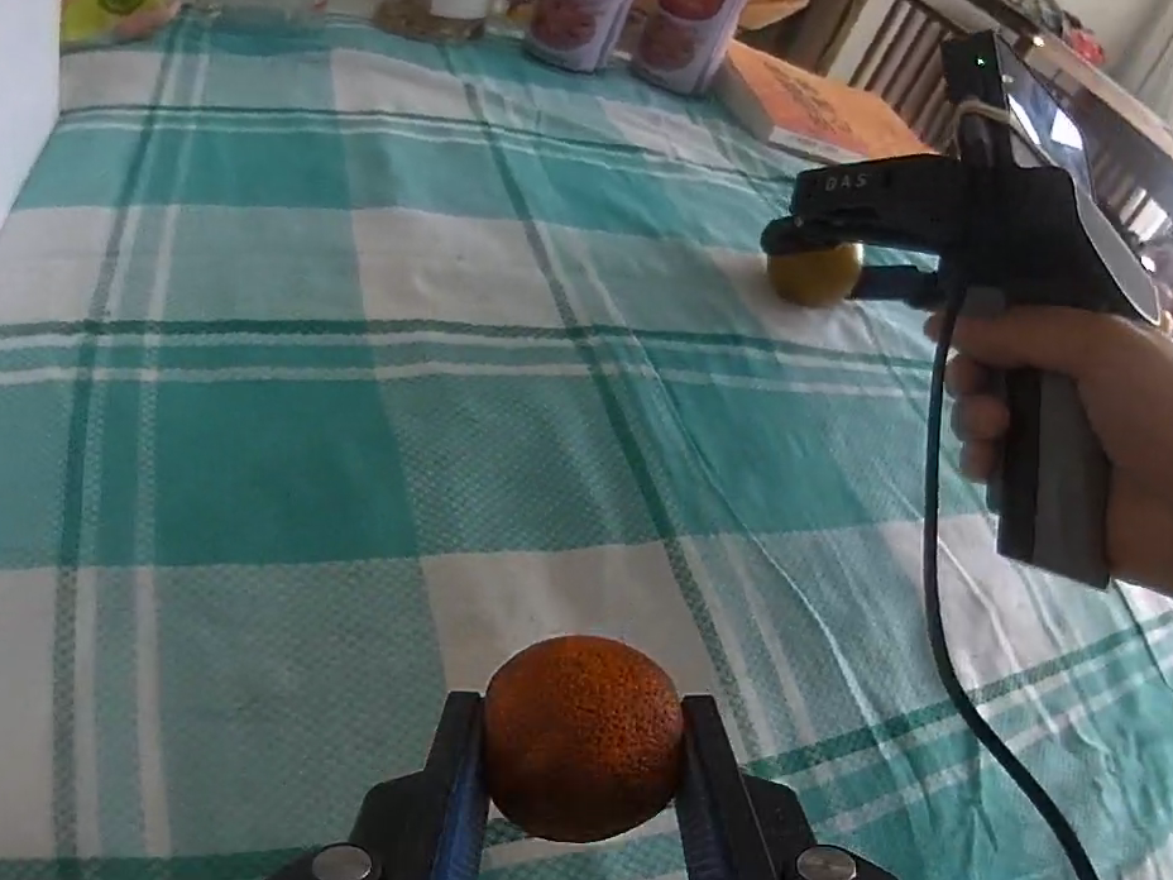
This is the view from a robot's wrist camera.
If this photo were rotated 90 degrees clockwise, would the book be below or above the dark brown round fruit at column 582, row 715?
Answer: Below.
If this photo were printed across a two-page spread, which page would the book be on, right or left?
Answer: Right.
